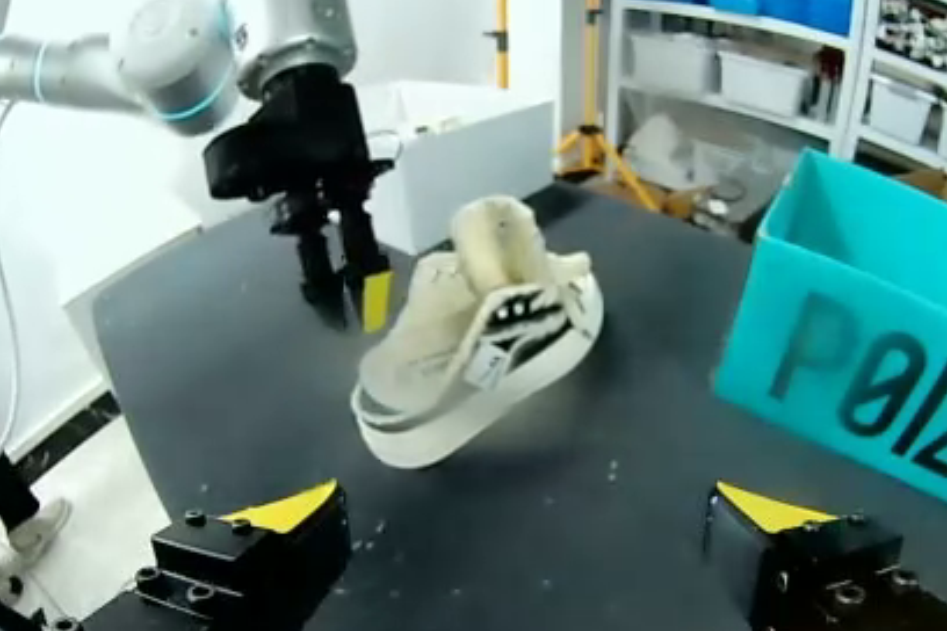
Q: If I tell a helper to swap the cream low-top shoe at (470, 344) with the teal shoebox at (927, 376), in which direction would they carry the cream low-top shoe at (470, 344) across the image, left or right?
A: right
Q: From the camera's view, is the claim 'the teal shoebox at (927, 376) is not left of the cream low-top shoe at (470, 344)' mistaken?
A: no
